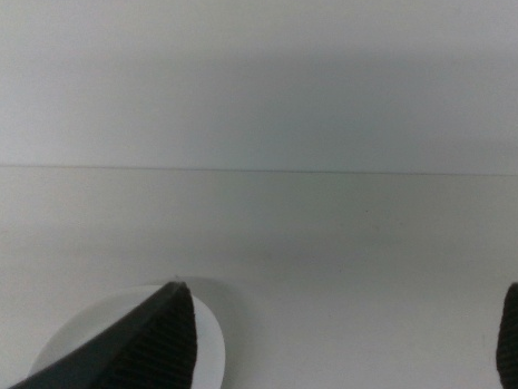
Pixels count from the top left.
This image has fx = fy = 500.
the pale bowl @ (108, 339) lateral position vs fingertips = left: 0.043 m
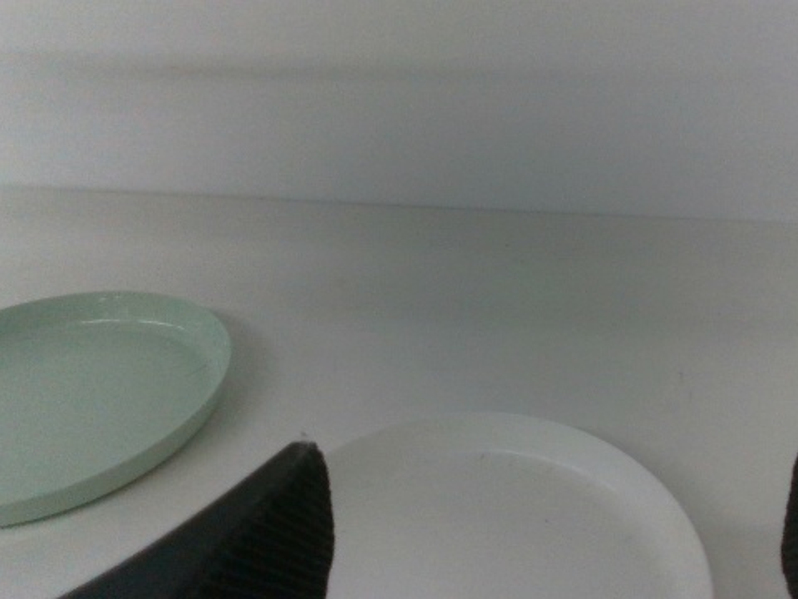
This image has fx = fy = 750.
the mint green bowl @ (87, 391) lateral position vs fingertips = left: 0.237 m
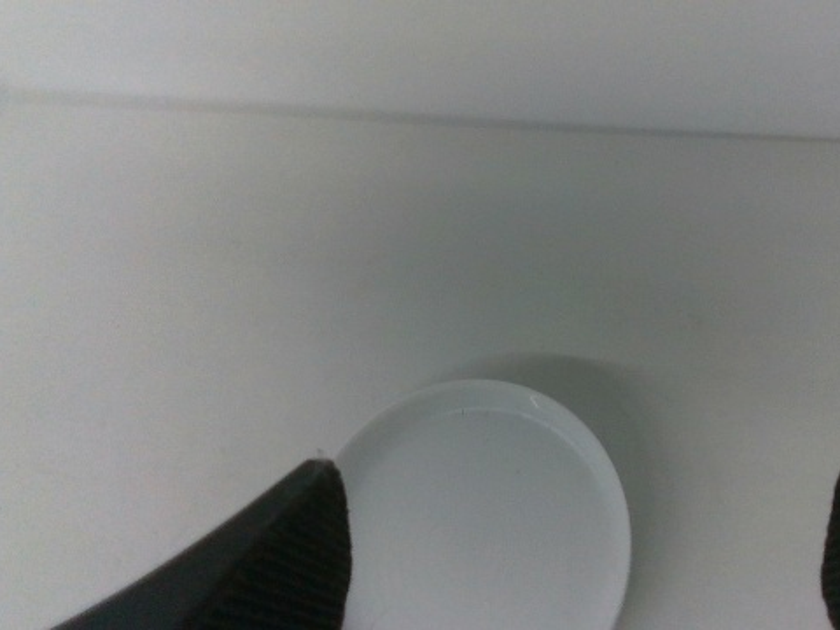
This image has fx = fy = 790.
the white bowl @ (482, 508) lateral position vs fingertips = left: 0.039 m
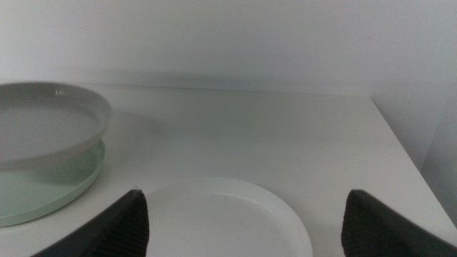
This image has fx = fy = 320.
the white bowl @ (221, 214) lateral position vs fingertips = left: 0.013 m
